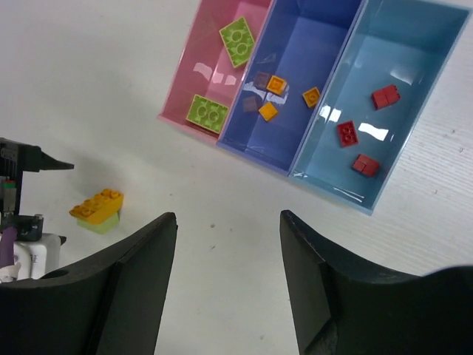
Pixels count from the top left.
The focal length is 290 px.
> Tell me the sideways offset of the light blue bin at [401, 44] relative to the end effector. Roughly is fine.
right 17 cm
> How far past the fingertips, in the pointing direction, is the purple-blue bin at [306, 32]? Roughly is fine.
~24 cm
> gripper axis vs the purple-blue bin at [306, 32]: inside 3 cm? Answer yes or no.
no
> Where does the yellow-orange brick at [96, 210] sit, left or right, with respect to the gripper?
left
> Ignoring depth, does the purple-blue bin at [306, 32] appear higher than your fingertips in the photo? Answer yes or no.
yes
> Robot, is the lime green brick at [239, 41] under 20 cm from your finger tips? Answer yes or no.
no
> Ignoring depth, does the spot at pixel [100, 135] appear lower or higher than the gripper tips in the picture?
higher
